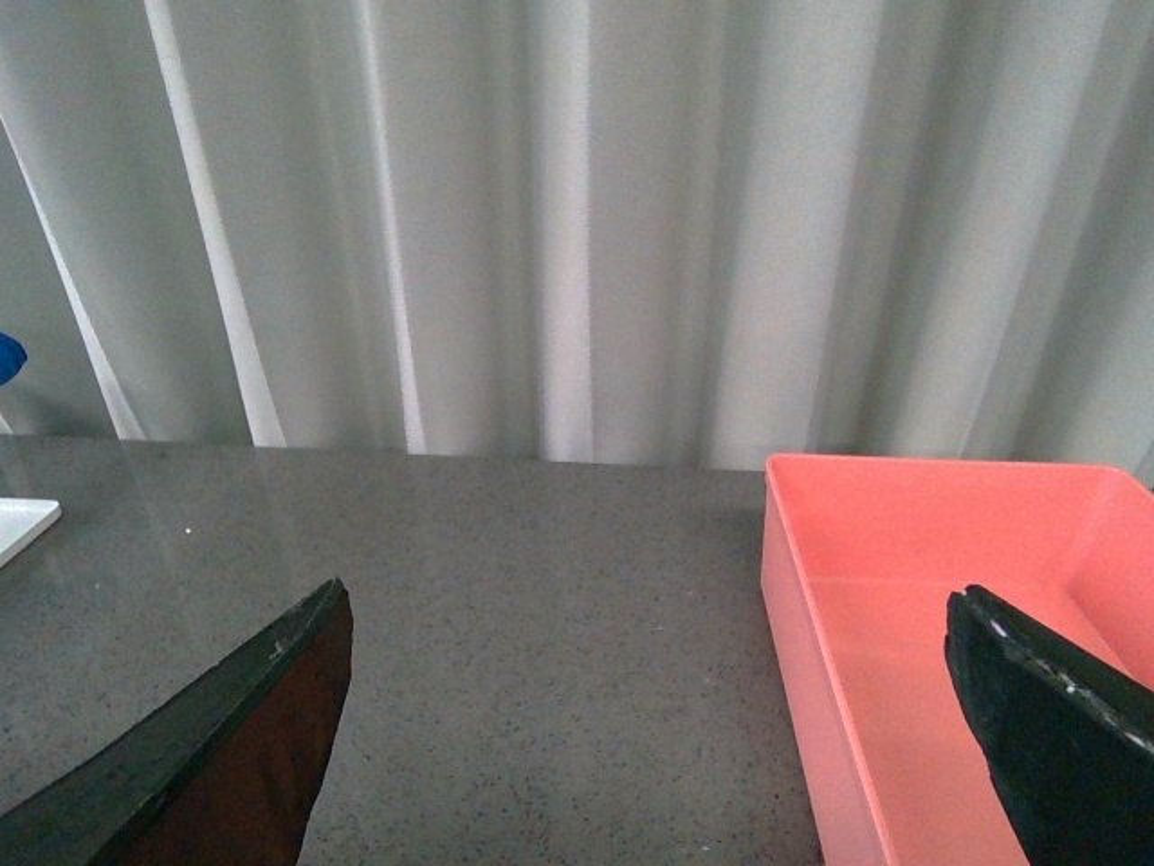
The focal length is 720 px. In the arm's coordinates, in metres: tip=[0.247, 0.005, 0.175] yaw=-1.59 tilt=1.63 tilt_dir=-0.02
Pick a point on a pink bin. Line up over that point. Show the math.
Pink bin: at (794, 596)
Spot straight below the gripper: below the picture
Offset right in the picture ≈ 0.108 m
Offset up in the picture ≈ 0.245 m
Picture right, in the arm's axes = (cos(yaw), sin(yaw)) = (cos(-1.59), sin(-1.59)) = (-0.019, -1.000)
Picture up, in the arm's axes = (-sin(yaw), cos(yaw)) = (1.000, -0.019)
Move = offset right × picture right + offset up × picture up = 0.108 × (-0.019, -1.000) + 0.245 × (1.000, -0.019) = (0.243, -0.113) m
Goal = tip + move = (0.247, 0.005) + (0.243, -0.113) = (0.490, -0.108) m
Distance to move = √(0.243² + (-0.113)²) = 0.268 m
Lined up to begin with (within 0.02 m)? 0.268 ≥ 0.02, so no
